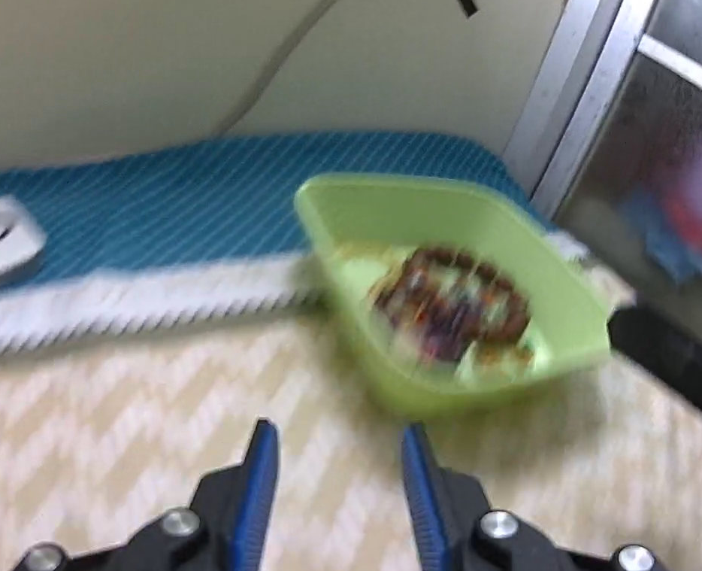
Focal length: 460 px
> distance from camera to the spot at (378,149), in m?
~0.454 metres.
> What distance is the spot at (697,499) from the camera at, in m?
~0.225 metres.
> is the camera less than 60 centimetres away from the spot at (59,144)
Yes.
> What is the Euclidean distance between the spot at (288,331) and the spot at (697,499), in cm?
~29.7 centimetres.
